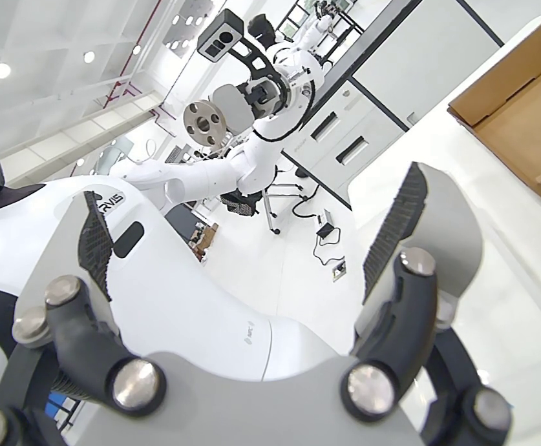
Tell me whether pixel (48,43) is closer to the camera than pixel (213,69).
yes
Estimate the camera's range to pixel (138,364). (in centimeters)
~6 centimeters
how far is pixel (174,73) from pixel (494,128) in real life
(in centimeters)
~611 centimeters
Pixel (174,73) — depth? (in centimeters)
~554 centimeters
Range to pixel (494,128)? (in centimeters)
~54 centimeters
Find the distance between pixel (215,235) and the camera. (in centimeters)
~506 centimeters
